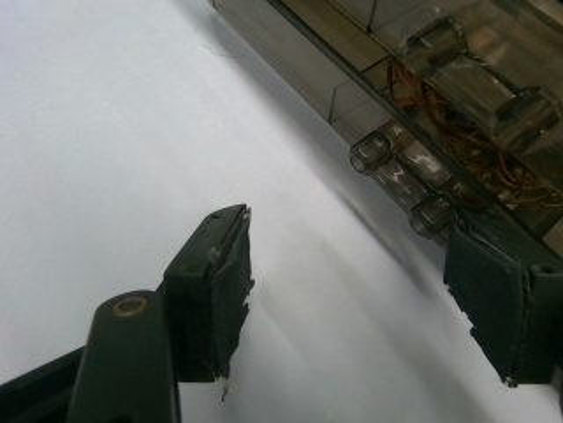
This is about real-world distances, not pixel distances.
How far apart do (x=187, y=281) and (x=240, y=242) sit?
1.8cm

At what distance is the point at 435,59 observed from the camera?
0.263 ft

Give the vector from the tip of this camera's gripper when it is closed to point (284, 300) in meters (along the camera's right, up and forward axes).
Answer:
(-0.018, -0.020, 0.004)

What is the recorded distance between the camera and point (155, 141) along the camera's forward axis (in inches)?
5.52

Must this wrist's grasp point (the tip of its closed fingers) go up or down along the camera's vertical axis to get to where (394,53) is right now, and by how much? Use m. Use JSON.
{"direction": "up", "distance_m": 0.042}

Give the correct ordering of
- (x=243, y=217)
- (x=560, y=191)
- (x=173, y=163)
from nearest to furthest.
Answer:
(x=560, y=191) < (x=243, y=217) < (x=173, y=163)

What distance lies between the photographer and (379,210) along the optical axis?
12.6cm

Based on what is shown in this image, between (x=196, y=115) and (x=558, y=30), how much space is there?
11.4cm

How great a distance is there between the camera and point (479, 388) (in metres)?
0.102

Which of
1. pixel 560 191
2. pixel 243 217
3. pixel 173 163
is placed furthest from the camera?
pixel 173 163

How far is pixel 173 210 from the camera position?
0.129 meters

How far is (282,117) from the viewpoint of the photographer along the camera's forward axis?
0.143 meters

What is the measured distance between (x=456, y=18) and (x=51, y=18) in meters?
0.164

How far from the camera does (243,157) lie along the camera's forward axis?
13.6cm

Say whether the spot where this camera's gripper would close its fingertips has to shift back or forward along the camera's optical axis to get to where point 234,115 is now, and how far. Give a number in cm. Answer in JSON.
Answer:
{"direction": "forward", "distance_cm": 3.3}

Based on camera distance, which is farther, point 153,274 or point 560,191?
point 153,274

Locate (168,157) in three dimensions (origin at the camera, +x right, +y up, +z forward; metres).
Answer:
(-0.039, 0.019, 0.137)

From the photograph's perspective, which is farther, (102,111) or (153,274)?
(102,111)

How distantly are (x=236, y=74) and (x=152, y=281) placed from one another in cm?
8.4

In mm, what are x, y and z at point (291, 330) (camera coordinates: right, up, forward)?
(3, -35, 111)

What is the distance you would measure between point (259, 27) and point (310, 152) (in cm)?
4.7

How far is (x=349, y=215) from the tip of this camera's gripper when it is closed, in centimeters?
1.6

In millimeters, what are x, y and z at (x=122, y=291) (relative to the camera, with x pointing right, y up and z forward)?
(-47, -24, 119)

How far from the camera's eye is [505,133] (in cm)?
7.3

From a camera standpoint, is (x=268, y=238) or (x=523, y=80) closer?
(x=523, y=80)

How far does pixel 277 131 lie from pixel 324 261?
5.2cm

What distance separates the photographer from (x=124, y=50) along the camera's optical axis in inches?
6.25
